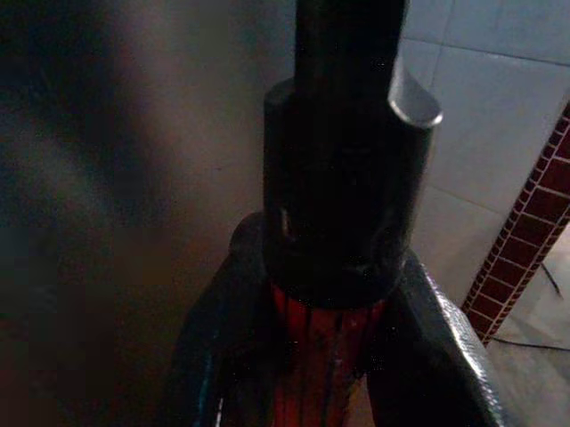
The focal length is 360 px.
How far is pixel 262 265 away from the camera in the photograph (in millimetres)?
68

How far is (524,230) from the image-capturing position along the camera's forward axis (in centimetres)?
57.4

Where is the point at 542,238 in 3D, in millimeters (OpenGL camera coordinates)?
(398, -38, -565)

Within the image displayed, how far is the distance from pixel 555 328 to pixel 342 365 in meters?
1.154

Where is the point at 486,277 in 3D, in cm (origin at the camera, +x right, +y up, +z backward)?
(36.2, -11.6, -66.0)

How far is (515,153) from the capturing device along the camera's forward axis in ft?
1.718

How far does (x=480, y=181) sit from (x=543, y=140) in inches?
4.20

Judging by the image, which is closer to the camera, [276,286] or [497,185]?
[276,286]

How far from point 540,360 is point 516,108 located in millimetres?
705

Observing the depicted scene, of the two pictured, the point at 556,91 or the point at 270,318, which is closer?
the point at 270,318

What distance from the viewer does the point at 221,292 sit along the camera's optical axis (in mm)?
64

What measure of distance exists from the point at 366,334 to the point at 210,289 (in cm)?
2.9

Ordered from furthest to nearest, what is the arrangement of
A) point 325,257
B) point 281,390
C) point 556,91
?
1. point 556,91
2. point 281,390
3. point 325,257

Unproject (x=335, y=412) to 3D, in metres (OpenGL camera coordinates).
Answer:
(0.010, -0.043, -0.079)

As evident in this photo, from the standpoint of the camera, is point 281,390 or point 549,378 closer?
point 281,390

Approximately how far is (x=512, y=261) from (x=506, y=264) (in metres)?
0.014

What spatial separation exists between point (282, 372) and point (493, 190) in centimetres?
59.9

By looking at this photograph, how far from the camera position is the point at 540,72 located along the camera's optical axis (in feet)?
1.499

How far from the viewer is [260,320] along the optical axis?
6.0 cm

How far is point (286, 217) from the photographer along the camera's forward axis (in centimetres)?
5.7

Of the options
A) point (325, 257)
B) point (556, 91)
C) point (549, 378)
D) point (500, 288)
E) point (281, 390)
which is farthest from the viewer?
point (549, 378)

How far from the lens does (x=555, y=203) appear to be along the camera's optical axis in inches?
20.70

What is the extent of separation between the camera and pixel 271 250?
0.205 ft
